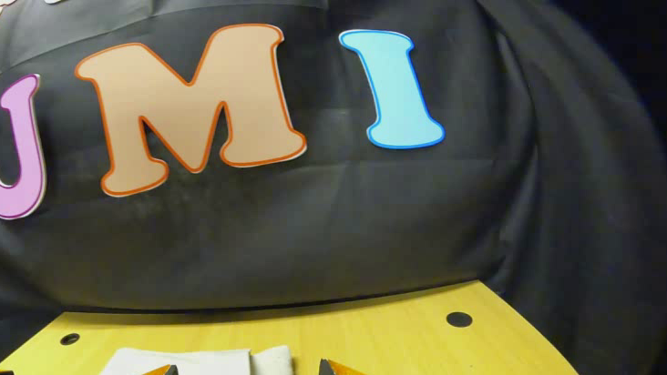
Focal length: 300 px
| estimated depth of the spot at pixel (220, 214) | 16.7 inches |
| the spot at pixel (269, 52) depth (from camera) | 16.6 inches |
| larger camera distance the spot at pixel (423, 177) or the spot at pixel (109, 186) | the spot at pixel (423, 177) |
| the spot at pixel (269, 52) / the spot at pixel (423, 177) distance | 13.3 inches |
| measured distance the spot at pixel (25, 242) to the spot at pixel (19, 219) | 2.3 inches |
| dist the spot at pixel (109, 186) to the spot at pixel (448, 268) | 25.4 inches |
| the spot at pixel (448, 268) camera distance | 21.7 inches |
